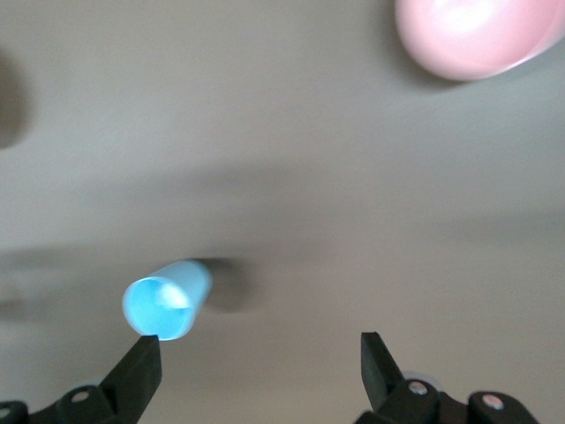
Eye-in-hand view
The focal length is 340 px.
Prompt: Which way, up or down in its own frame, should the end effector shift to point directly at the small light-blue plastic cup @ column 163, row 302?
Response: down

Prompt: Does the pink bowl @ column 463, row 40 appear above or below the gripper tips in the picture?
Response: above

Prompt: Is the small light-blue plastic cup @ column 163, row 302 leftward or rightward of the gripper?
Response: left

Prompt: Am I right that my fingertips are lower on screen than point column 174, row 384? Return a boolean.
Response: false

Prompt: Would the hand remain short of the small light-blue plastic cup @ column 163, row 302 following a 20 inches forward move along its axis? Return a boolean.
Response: false

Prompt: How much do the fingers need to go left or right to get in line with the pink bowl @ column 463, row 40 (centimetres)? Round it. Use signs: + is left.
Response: -19

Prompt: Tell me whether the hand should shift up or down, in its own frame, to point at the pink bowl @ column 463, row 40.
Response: up

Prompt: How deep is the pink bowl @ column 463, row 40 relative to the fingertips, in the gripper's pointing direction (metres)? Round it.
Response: 0.19

